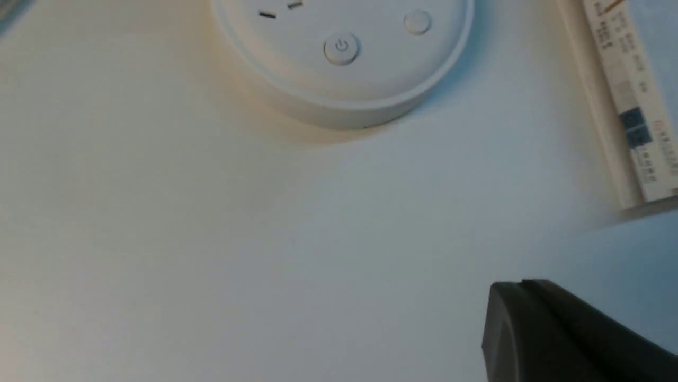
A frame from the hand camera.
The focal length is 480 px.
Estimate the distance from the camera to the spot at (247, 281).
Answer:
Around 229 millimeters.
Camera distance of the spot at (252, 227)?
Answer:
235 millimeters or so.
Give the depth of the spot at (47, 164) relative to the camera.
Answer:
Roughly 223 millimeters.
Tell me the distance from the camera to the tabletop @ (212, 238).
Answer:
About 231 millimeters.
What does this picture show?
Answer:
A pale surface seen from above, with a round white device at the top, a light-coloured box-like object with a printed strip at the upper right, and a dark shape at the lower right edge that is probably part of the gripper.
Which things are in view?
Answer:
Pale surface, round white device, box-like object with printed strip, dark gripper part
